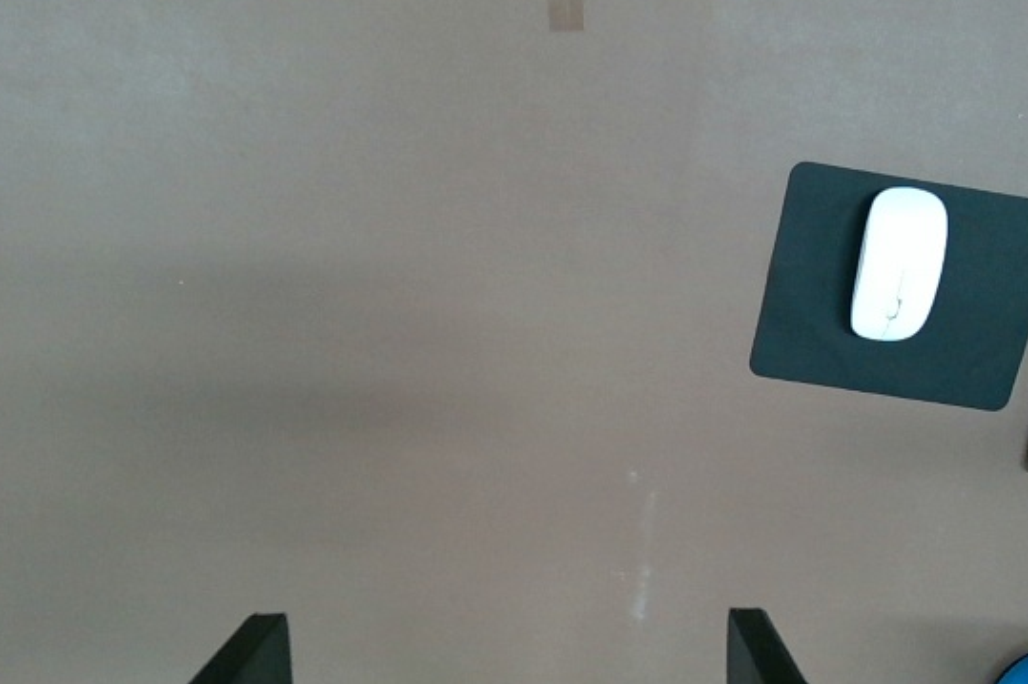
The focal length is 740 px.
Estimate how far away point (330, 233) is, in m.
0.548
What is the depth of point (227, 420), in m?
0.584
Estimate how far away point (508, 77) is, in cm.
52.1
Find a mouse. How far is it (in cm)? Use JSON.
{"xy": [903, 252], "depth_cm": 52.3}
